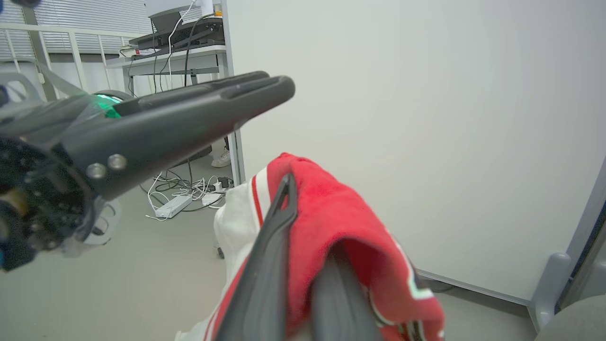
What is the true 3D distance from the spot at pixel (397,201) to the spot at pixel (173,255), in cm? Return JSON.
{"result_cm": 86.1}
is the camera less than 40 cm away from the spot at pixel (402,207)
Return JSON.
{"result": false}
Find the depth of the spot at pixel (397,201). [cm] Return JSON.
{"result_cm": 67.0}
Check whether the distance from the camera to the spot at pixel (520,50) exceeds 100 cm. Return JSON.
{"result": false}
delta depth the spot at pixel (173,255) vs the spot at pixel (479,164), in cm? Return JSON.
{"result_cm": 37.2}
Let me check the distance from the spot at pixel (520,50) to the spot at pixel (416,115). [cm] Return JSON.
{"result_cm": 22.7}
